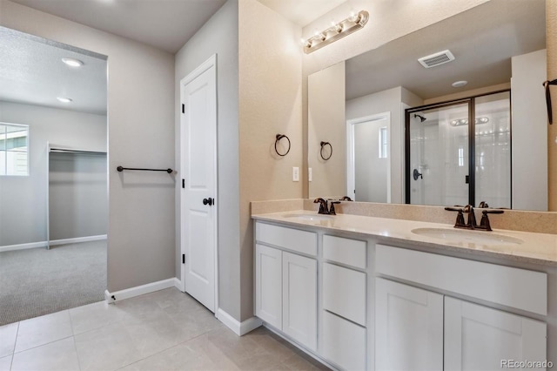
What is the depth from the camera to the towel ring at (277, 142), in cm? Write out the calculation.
Edge pixels: (282, 134), (282, 156)
Actual size across the line of sight ~ 18.8 cm
Size in pixels = 156 - 134 = 22 px
Focal length ~ 260 px
Depth = focal length * actual size / size in pixels = 260 * 18.8 / 22 = 222.2 cm
